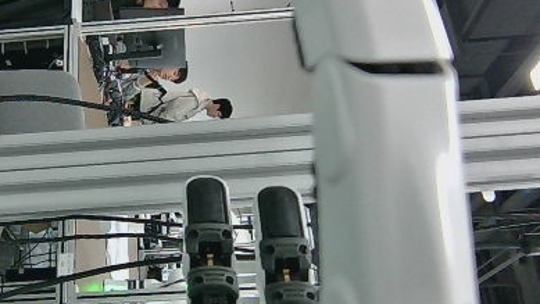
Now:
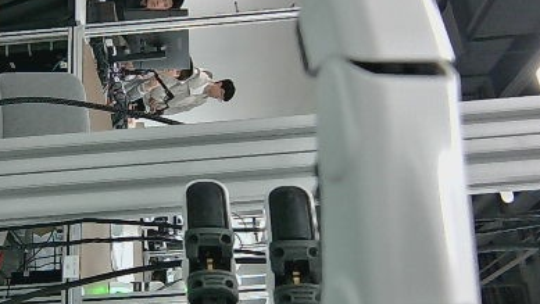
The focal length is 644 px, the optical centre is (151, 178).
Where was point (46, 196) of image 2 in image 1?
[36, 193]
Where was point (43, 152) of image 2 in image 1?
[34, 149]
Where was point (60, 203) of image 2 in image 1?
[49, 200]
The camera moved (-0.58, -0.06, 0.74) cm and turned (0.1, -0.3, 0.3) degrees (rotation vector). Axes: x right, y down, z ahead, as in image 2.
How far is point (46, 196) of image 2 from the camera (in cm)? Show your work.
In image 1: (36, 193)
Lens distortion: small
Corrected for the turn = (36, 193) rotated by (-0.1, 0.3, -0.3) degrees = (40, 195)
Parallax in x = 40 − 46 = -6 px, too small to triangulate
Depth by eye ≈ 45.5 cm
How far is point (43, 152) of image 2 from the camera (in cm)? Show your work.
In image 1: (34, 149)
Lens distortion: small
Corrected for the turn = (34, 149) rotated by (-0.1, 0.3, -0.3) degrees = (37, 151)
Parallax in x = 37 − 43 = -6 px, too small to triangulate
Depth by eye ≈ 46.7 cm
